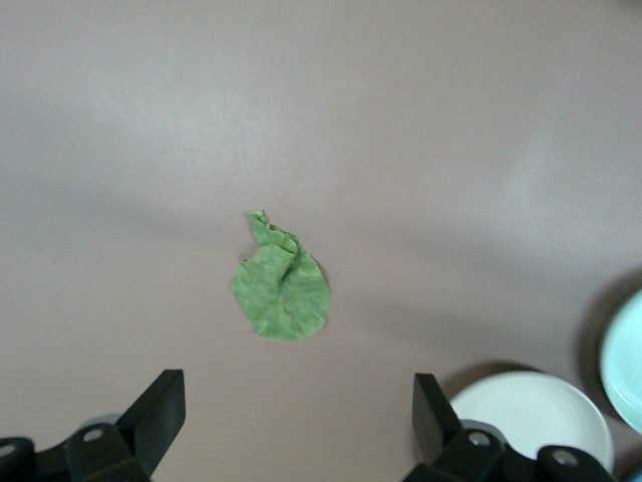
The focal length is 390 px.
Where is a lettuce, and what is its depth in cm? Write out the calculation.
Position in the image: (281, 291)
Edge pixels: (236, 299), (311, 257)
Apparent size = sqrt((311 - 236)^2 + (299 - 257)^2) = 86 px
Real size: about 10.0 cm
Distance from the camera = focal length * real size / apparent size = 390 * 10.0 / 86 = 45.3 cm
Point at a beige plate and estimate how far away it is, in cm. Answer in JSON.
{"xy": [531, 417], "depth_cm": 44.1}
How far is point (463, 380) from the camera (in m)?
0.45
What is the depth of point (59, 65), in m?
0.41
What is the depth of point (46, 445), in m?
0.48
